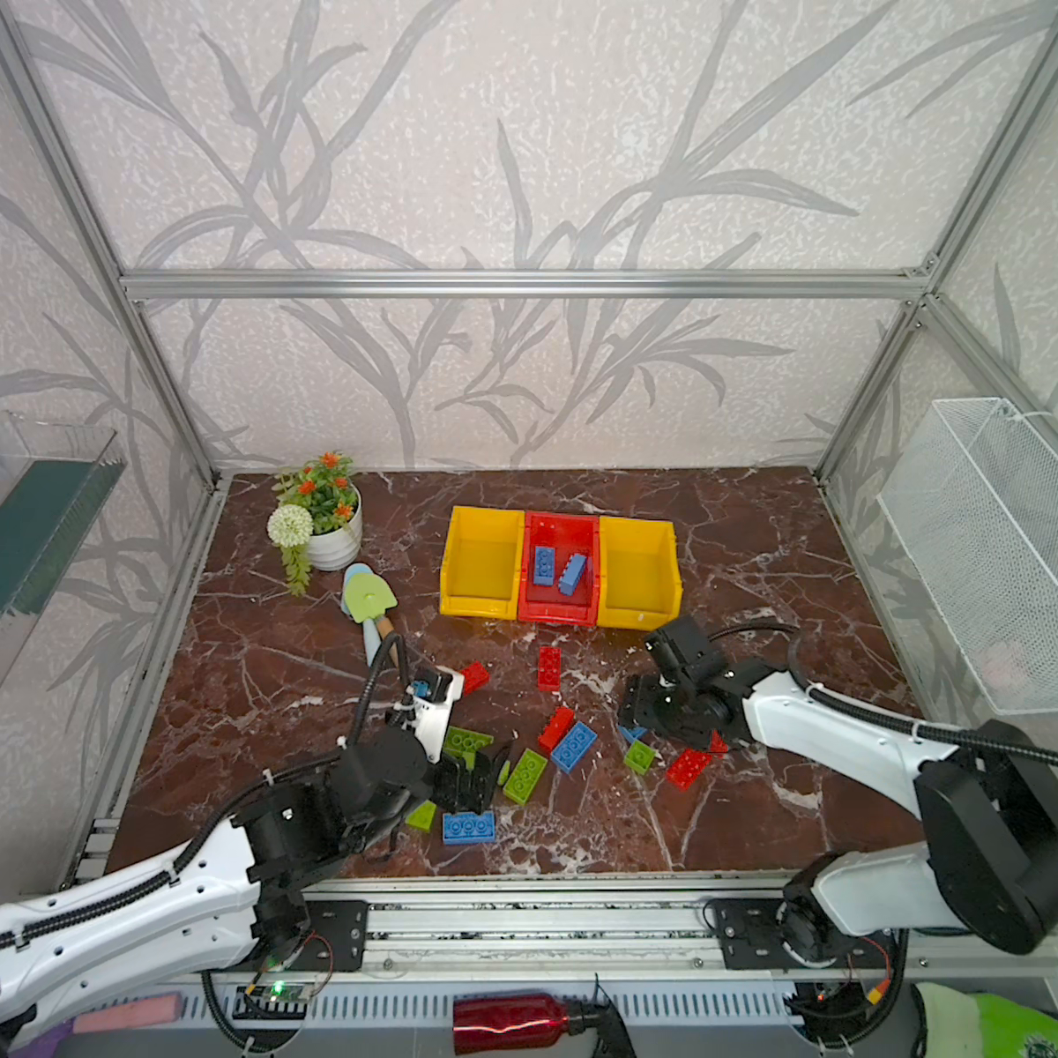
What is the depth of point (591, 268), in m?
0.966
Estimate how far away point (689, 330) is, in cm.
104.8
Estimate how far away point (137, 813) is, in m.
0.846
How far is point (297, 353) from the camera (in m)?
1.072
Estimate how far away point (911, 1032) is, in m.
0.688
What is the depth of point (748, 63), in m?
0.772
